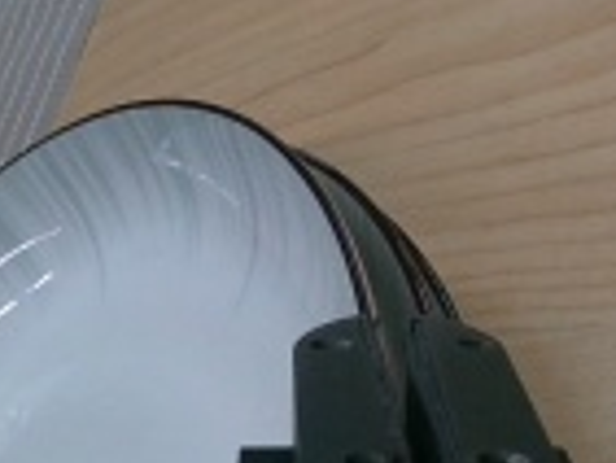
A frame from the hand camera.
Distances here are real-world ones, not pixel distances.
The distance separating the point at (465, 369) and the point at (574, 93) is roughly 4.4 in.
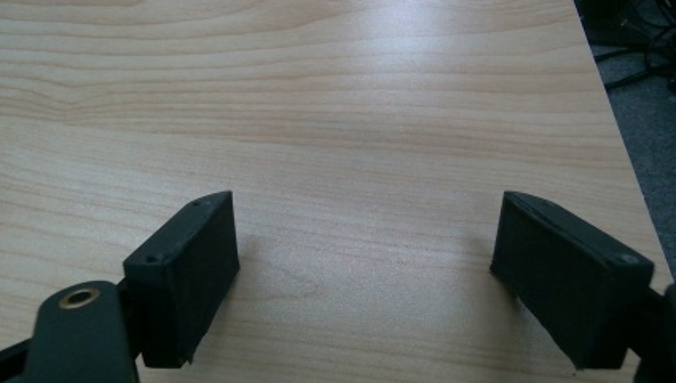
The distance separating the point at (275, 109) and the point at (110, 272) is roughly 3.0 in.
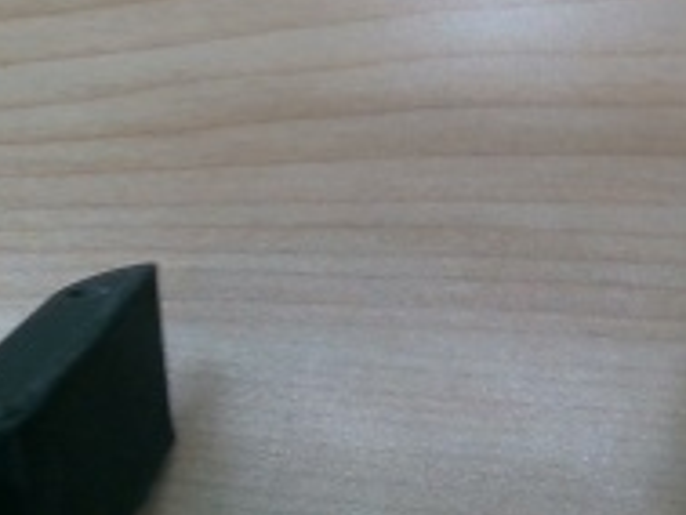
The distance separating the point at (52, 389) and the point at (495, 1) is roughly 4.2 in.
